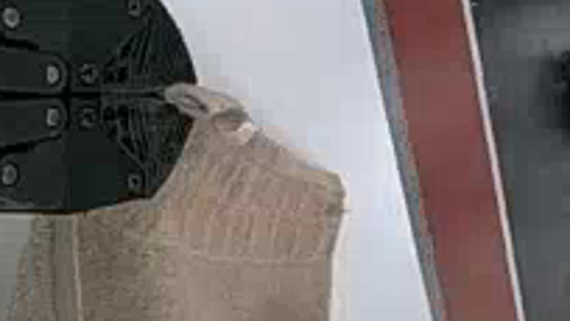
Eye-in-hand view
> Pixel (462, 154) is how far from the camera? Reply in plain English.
The range from the camera to pixel (462, 154) is 2.73 metres.
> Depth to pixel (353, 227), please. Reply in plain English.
Pixel (353, 227) has a depth from the camera of 0.51 metres.
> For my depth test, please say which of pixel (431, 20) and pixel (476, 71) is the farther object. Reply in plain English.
Seen from the camera, of pixel (431, 20) and pixel (476, 71) the further one is pixel (476, 71).
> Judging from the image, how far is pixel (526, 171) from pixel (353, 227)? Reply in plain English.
Taking depth into account, pixel (526, 171) and pixel (353, 227) are 3.34 metres apart.
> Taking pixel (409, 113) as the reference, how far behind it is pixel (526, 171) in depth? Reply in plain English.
The camera's distance to pixel (526, 171) is greater than its distance to pixel (409, 113) by 1.22 metres.
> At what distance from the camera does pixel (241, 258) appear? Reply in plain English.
From where the picture was taken, pixel (241, 258) is about 0.39 metres away.
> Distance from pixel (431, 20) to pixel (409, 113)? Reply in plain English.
Straight-line distance, pixel (409, 113) to pixel (431, 20): 0.51 metres.
